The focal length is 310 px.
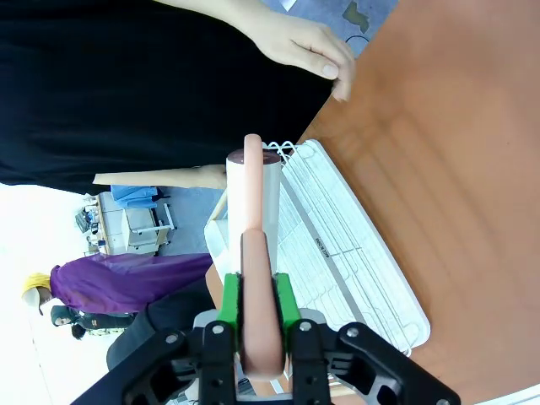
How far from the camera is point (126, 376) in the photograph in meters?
0.09

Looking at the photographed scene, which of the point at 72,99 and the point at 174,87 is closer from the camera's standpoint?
the point at 72,99

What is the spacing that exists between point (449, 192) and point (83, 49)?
0.58m

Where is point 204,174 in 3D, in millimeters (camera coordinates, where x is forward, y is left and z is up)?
(641, 140, 71)

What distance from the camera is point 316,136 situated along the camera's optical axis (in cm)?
57.7

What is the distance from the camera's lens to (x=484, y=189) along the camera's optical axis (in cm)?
33.8

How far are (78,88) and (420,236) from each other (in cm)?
57.2

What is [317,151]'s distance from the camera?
0.56 meters

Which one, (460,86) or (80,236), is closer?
(460,86)

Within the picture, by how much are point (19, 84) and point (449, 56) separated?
2.057ft

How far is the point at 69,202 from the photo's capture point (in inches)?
157.03

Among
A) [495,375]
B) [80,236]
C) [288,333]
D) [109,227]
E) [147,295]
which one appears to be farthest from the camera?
[80,236]

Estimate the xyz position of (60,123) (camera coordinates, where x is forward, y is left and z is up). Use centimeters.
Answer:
(38.9, 33.1, 13.2)

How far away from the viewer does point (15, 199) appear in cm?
346.7

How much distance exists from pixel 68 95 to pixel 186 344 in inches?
17.45

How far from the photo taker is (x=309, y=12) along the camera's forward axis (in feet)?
4.69

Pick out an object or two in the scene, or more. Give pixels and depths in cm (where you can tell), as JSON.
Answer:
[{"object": "terracotta table", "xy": [456, 169], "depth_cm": 37.0}, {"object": "roller", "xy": [251, 194]}]

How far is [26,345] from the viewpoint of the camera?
10.180 ft
